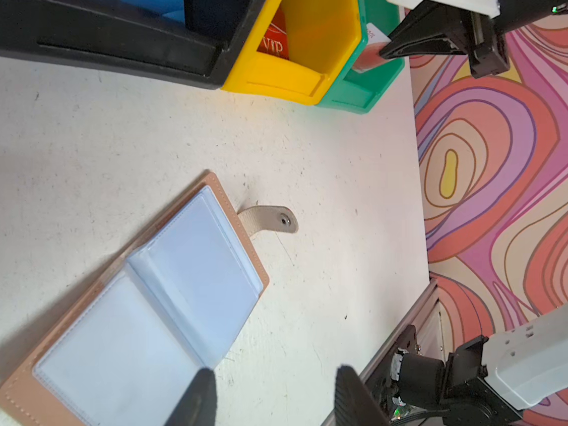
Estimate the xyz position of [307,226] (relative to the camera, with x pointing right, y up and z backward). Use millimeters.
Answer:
(23, -12, -348)

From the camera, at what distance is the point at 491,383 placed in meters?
0.401

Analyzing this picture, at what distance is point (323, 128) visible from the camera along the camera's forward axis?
0.381 m

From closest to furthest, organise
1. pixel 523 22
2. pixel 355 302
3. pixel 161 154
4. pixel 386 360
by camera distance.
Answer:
pixel 161 154
pixel 523 22
pixel 355 302
pixel 386 360

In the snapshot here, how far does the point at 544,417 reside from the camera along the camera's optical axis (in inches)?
27.12

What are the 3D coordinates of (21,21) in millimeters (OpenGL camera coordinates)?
(-98, 67, -120)

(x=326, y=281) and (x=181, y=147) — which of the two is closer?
(x=181, y=147)

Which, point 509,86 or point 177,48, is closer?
point 177,48

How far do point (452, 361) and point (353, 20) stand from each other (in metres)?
0.417

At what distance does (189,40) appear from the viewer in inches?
6.95

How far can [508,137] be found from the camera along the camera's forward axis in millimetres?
647

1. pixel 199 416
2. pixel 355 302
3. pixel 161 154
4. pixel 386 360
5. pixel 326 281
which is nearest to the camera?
pixel 199 416

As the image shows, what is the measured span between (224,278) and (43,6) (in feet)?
0.560

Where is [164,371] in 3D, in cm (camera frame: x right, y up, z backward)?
(-7.2, -8.9, -20.6)

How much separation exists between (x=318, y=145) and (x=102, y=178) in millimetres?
238

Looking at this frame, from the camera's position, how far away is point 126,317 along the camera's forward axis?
0.183m

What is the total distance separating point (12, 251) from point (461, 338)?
818 millimetres

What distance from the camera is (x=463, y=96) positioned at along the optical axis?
68.1 cm

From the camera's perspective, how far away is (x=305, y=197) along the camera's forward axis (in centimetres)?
34.7

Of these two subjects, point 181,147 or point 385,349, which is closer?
point 181,147

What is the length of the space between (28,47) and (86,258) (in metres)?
0.096

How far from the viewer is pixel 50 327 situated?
0.158m

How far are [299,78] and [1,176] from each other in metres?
0.204
